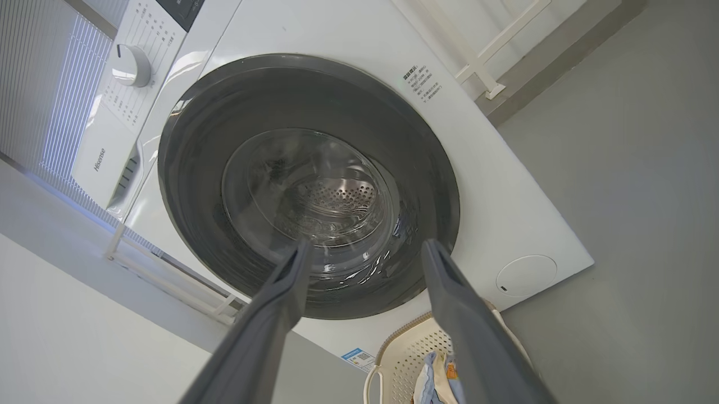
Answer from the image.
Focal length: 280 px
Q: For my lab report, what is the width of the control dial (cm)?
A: 5.2
